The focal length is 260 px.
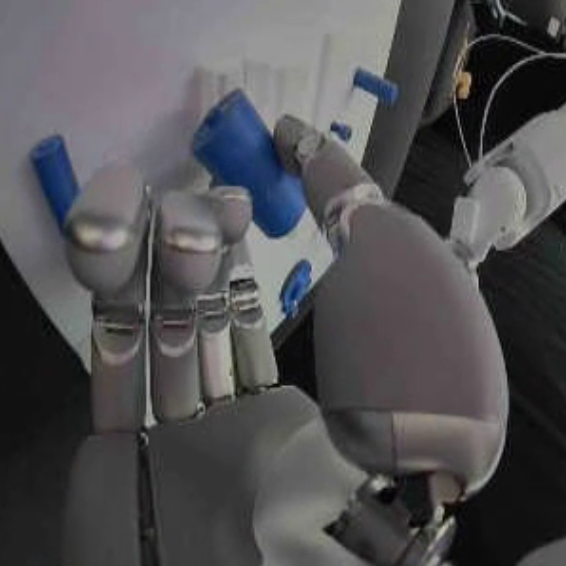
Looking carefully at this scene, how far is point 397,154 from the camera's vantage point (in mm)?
559

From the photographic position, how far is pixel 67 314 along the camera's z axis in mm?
115

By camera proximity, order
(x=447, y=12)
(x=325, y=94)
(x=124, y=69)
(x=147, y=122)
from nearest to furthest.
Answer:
(x=124, y=69) → (x=147, y=122) → (x=325, y=94) → (x=447, y=12)

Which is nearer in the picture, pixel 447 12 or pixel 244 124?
pixel 244 124

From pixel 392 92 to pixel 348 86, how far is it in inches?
1.81

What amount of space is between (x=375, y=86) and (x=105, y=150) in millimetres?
218

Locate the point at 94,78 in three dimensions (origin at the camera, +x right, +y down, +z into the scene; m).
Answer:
(-0.078, -0.064, 0.072)

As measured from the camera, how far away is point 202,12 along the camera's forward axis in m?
0.089

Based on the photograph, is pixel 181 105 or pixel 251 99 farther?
pixel 251 99

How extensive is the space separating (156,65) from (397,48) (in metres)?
0.335

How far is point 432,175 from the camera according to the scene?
1.690 meters

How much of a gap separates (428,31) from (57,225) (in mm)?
566

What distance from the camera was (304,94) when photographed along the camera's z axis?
0.567ft

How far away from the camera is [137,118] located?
0.097 metres

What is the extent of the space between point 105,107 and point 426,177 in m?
2.028

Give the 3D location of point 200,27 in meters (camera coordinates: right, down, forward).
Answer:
(-0.040, -0.097, 0.093)

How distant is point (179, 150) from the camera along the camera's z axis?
0.124 meters

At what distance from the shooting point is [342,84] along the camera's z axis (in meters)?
0.206

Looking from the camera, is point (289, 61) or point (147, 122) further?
point (289, 61)

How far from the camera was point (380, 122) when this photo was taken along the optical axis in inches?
14.03

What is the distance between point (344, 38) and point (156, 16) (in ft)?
0.538

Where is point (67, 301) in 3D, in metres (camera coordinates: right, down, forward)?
(-0.119, 0.012, 0.112)

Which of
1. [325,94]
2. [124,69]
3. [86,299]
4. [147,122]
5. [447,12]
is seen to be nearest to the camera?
[124,69]
